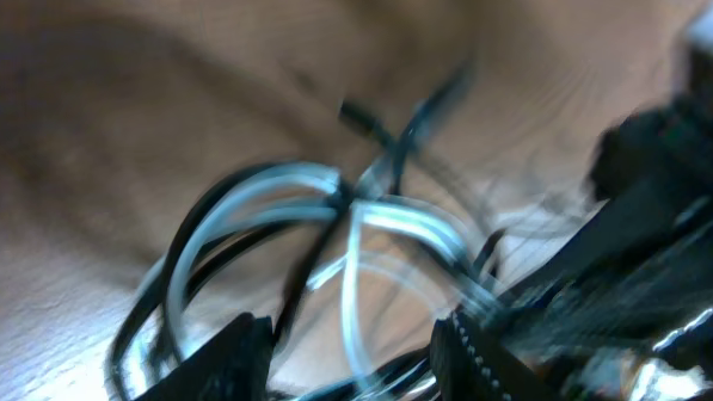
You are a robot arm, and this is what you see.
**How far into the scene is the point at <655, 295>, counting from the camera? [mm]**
about 114 mm

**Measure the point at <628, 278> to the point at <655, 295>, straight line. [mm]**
about 8 mm

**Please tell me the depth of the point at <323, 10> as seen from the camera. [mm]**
about 240 mm

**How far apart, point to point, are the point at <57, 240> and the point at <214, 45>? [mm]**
about 116 mm

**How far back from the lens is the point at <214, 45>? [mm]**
about 199 mm

